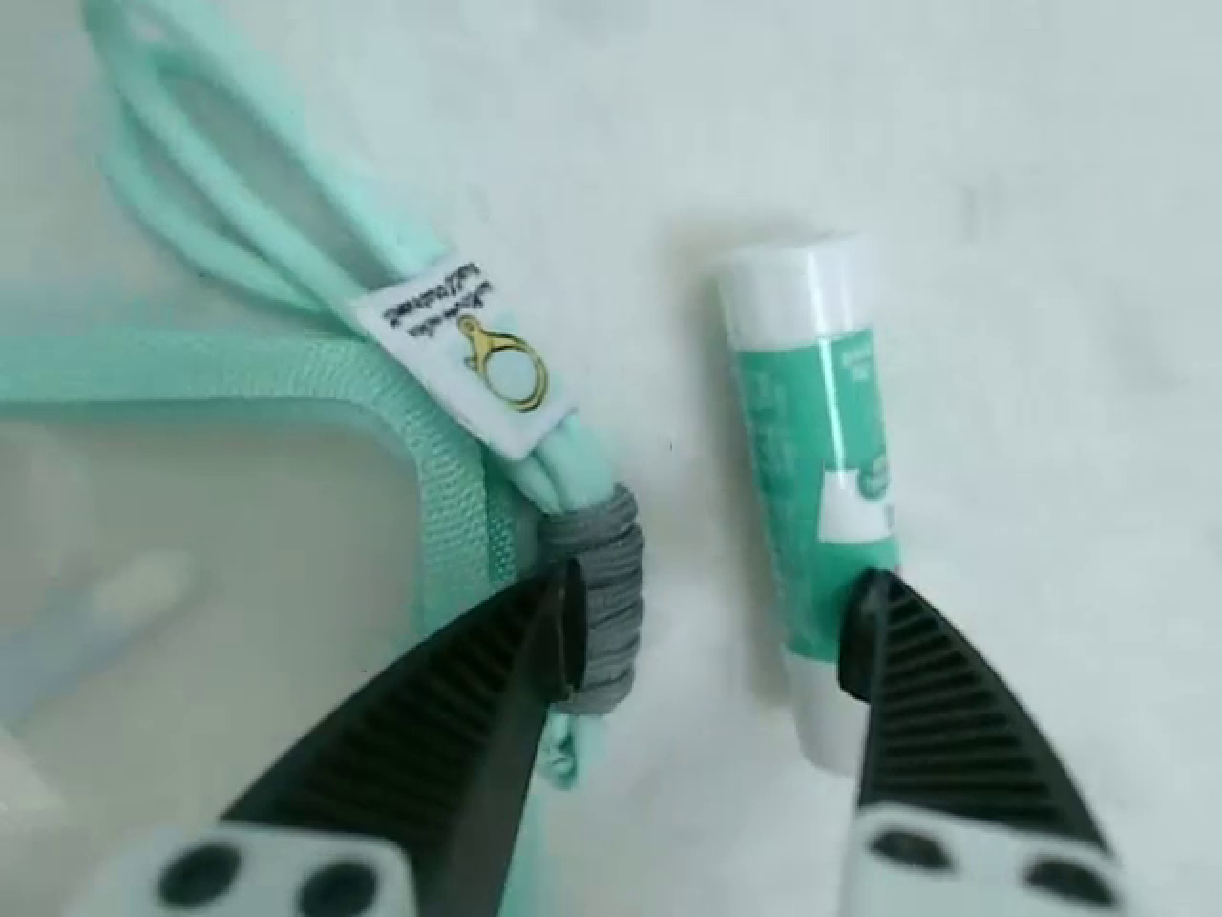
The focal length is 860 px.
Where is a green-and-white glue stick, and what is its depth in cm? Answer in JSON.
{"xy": [795, 300], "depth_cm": 12.3}
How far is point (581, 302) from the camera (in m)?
0.14
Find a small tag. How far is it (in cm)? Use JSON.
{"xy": [443, 323], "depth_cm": 12.8}
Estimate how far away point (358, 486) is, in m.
0.15
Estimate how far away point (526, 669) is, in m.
0.11
